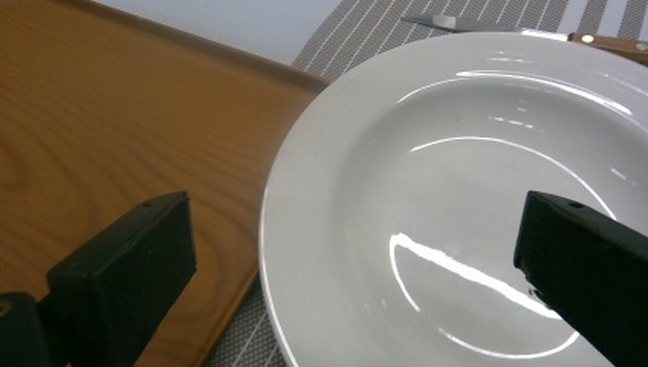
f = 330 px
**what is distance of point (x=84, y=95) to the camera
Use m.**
Its depth is about 0.236 meters.

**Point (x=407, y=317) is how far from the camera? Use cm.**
Roughly 14.5 centimeters.

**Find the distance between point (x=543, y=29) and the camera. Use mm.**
It's about 224 millimeters away.

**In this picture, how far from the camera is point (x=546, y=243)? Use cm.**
Approximately 8.1 centimeters.

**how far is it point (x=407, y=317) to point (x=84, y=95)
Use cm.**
Straight line: 25.7 centimeters.

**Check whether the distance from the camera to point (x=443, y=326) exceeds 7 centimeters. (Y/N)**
Y

